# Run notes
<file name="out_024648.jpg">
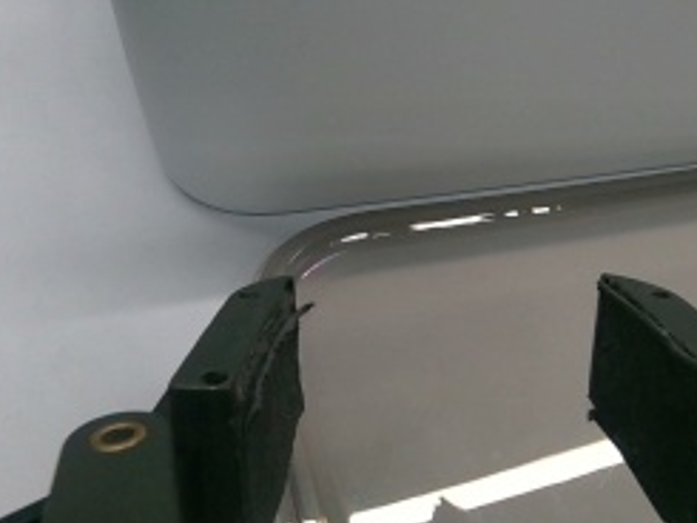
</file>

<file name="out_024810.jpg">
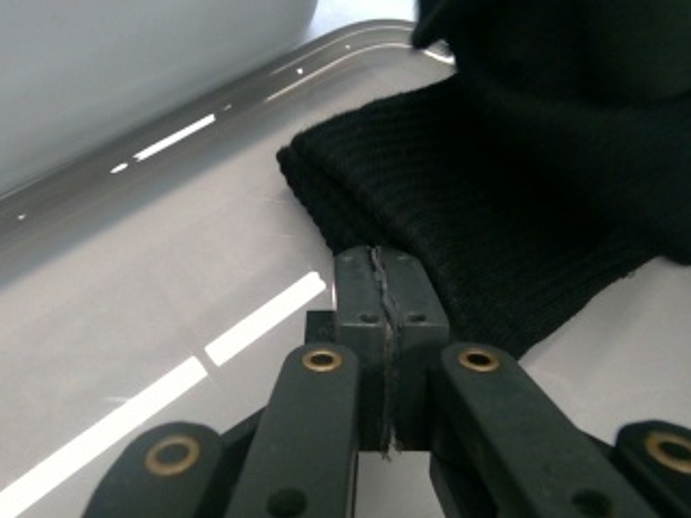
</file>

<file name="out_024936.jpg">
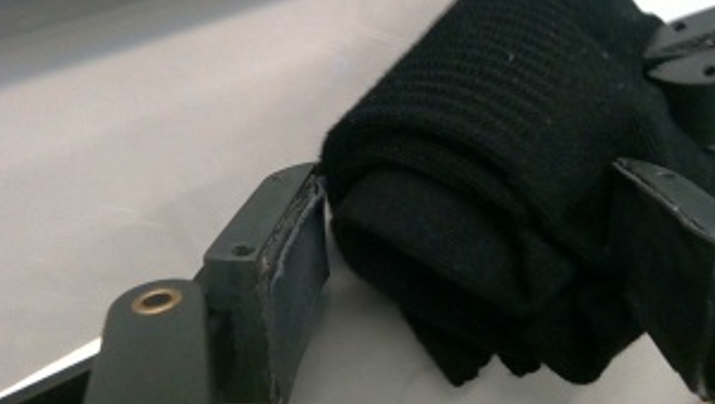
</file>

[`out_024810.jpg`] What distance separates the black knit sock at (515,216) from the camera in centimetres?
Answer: 12.1 cm
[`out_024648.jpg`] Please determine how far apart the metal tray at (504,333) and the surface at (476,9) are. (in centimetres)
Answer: 8.1 cm
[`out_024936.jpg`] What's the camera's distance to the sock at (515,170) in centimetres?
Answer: 8.8 cm
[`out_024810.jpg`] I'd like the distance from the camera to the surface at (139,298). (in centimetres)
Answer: 11.4 cm
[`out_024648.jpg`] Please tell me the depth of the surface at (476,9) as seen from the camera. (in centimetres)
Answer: 13.9 cm
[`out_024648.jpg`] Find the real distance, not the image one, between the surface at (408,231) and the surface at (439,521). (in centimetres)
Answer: 8.4 cm
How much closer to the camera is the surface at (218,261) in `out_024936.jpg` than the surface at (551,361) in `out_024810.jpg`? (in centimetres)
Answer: 5.4 cm
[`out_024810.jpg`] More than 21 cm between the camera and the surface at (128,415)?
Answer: no
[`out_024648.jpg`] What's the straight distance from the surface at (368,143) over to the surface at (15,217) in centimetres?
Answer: 10.0 cm
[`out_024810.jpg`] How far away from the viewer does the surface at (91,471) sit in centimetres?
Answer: 9.5 cm
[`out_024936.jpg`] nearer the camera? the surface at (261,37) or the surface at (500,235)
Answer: the surface at (500,235)
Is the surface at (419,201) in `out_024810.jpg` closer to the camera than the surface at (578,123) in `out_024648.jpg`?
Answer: yes
